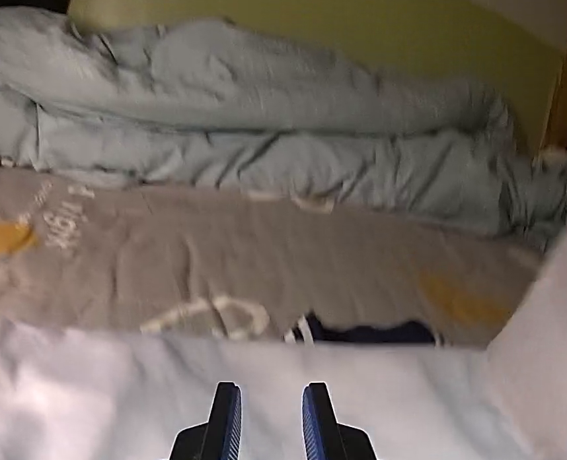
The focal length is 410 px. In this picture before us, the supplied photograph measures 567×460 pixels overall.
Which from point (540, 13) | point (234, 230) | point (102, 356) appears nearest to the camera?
point (102, 356)

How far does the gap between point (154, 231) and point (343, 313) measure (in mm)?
255

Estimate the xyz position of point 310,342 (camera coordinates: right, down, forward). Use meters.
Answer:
(0.023, 0.092, 0.324)

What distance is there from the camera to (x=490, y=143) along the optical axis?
3.182 ft

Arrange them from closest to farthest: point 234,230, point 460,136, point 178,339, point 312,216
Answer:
point 178,339 < point 234,230 < point 312,216 < point 460,136

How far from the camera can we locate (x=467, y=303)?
499mm

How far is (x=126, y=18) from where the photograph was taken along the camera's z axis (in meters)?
0.829

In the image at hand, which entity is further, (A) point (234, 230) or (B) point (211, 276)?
(A) point (234, 230)

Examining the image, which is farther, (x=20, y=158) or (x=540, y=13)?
(x=540, y=13)

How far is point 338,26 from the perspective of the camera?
941 millimetres

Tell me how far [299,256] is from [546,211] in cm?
70.8

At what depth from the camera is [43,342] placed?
23.1cm

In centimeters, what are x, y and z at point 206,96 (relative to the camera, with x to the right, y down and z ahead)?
(-11.2, -20.1, 57.8)

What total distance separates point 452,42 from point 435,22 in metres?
0.079

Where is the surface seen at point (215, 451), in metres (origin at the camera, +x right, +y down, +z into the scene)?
(-0.014, 0.046, 0.075)

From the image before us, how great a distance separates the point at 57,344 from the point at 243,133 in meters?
0.468

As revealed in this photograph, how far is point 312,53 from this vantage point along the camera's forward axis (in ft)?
2.348

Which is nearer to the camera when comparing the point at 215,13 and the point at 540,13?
the point at 215,13

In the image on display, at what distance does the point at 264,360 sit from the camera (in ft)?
0.939

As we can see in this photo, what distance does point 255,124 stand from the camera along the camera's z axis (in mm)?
621

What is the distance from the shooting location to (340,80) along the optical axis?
681 millimetres

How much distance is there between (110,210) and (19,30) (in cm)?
38.5

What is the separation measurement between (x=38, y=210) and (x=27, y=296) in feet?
0.618
